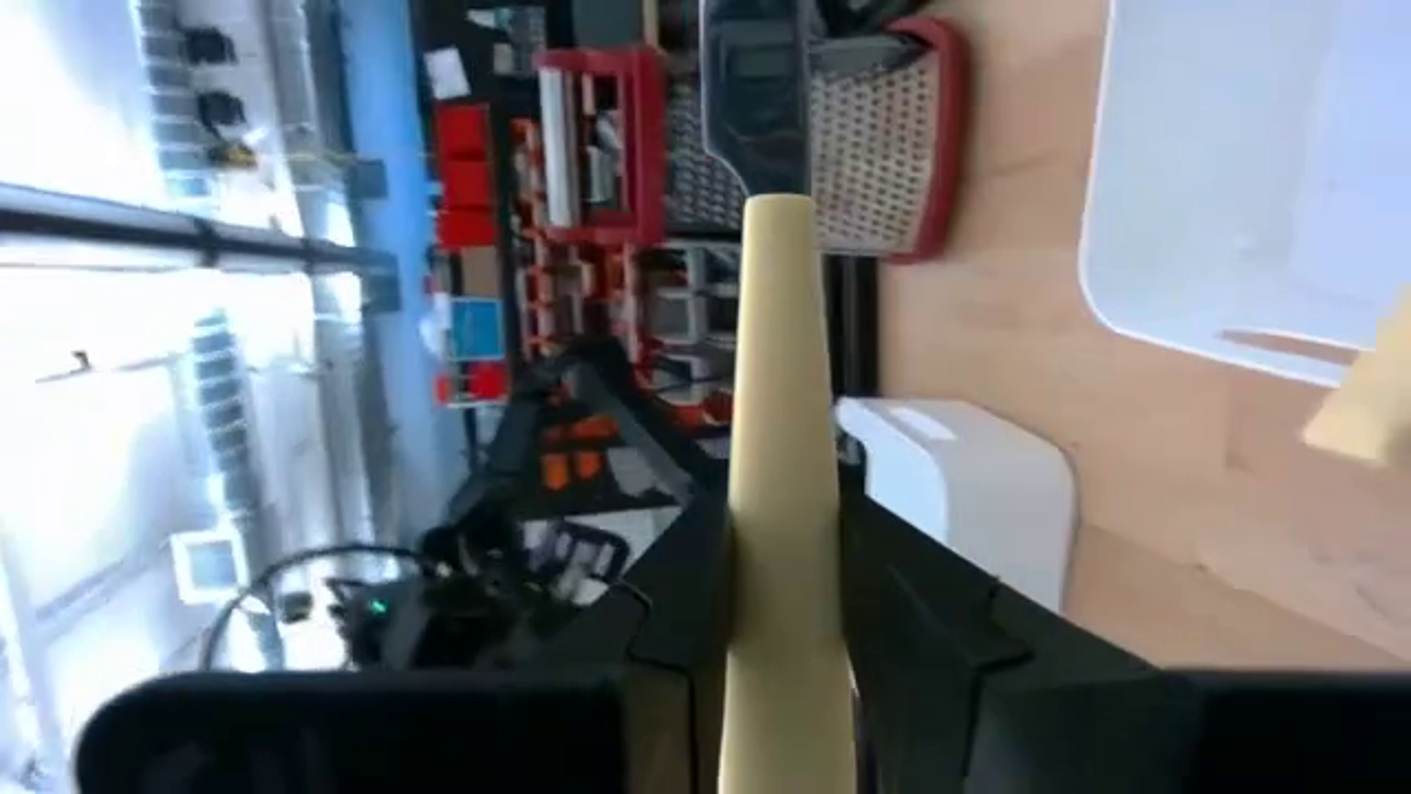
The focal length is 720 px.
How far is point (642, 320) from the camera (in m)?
2.204
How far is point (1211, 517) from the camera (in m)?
0.295
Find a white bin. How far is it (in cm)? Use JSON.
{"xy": [966, 475], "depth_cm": 35.0}
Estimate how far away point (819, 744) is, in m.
0.087
